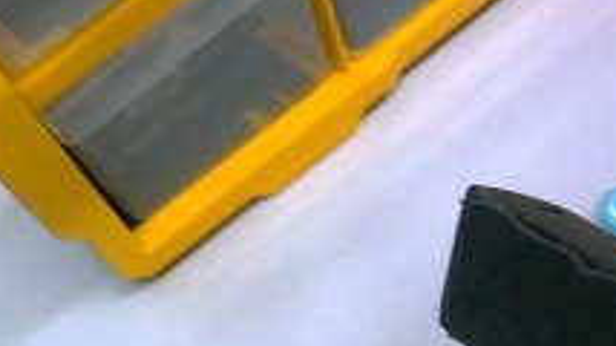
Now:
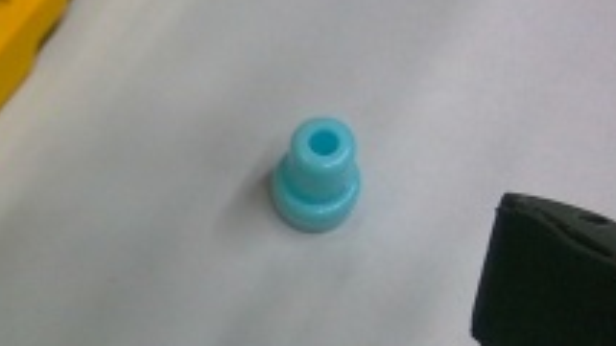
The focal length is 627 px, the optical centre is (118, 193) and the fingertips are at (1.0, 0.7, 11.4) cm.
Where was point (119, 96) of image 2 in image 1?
[433, 159]
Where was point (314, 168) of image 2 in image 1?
out of view
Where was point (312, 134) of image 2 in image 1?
out of view
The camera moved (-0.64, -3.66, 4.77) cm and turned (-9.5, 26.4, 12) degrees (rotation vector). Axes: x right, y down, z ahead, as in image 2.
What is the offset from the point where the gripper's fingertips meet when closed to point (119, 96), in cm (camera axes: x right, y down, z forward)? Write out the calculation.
In image 1: (433, 159)
Lens distortion: small
Corrected for the turn = (433, 159) rotated by (9.5, -26.4, -12) degrees = (103, 30)
Shift in y = 30 - 96 = -66 px
Pixels from centre = 30 - 193 = -163 px
Depth = (focal length * move down - pixels from centre * move ahead) / shift = (627 * (-3.66) - (-163) * 4.77) / (-66) = (-2294.82 - (-777.51)) / (-66) = -1517.31 / (-66) = 23.0 cm
Right of the camera = (x - centre x) * depth / focal length = (119 - 118) * 23.0 / 627 = 0.0 cm
Down from the camera = (y - centre y) * depth / focal length = (96 - 193) * 23.0 / 627 = -3.6 cm
From the fingertips = (right, down, depth) - fingertips = (0.0, -3.6, 23.0) - (1.0, 0.7, 11.4) = (-1.0, -4.3, 11.6) cm
Is that point where the fingertips would close? no
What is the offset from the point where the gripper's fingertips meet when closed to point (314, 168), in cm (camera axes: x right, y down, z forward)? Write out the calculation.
In image 1: out of view, so can't triangulate
Depth ~ 17.1 cm
Right of the camera = (x - centre x) * depth / focal length = (314 - 118) * 17.1 / 627 = 5.3 cm
Down from the camera = (y - centre y) * depth / focal length = (168 - 193) * 17.1 / 627 = -0.7 cm
From the fingertips = (right, down, depth) - fingertips = (5.3, -0.7, 17.1) - (1.0, 0.7, 11.4) = (4.3, -1.4, 5.7) cm
Is that point where the fingertips would close? no
